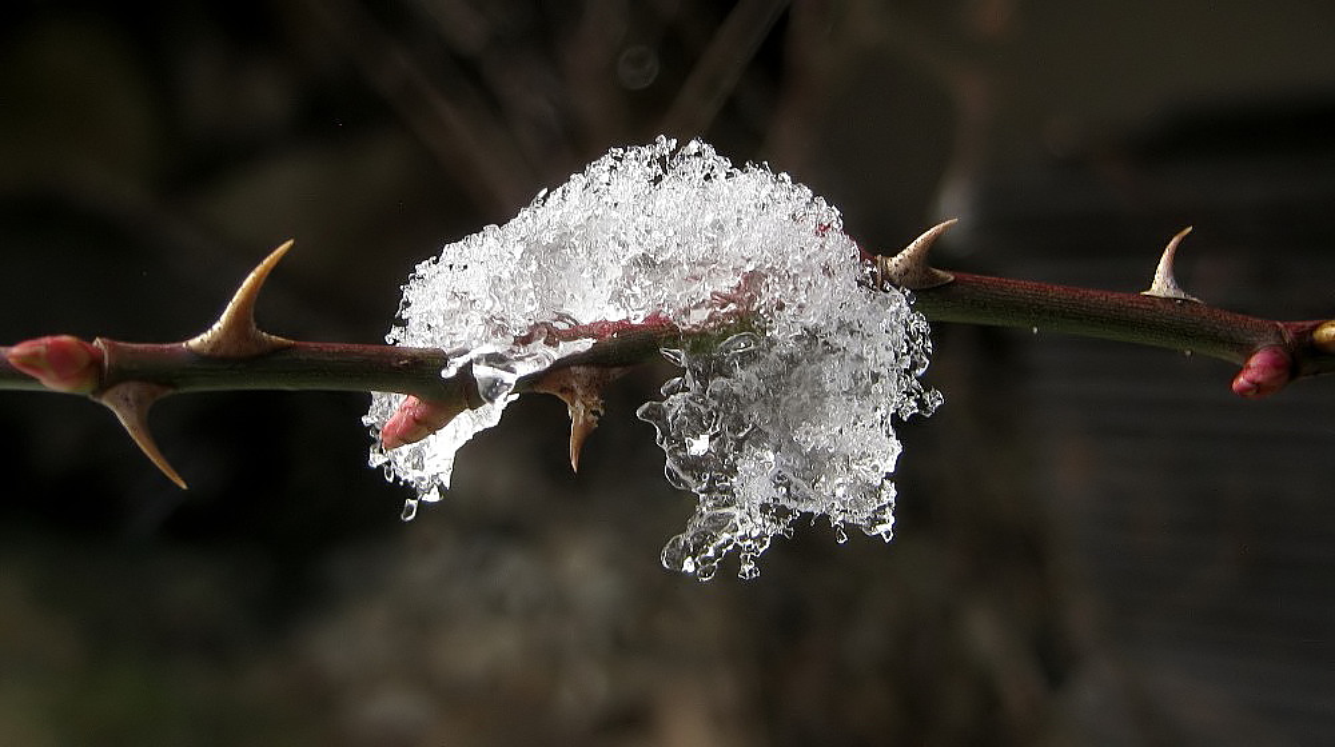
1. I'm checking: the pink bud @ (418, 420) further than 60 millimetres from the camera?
yes
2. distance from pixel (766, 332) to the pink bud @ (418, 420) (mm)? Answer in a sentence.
The straight-line distance between pixel (766, 332) and the pink bud @ (418, 420) is 25 millimetres.
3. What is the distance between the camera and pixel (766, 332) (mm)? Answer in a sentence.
Relative to the camera, pixel (766, 332) sits at a depth of 107 millimetres.
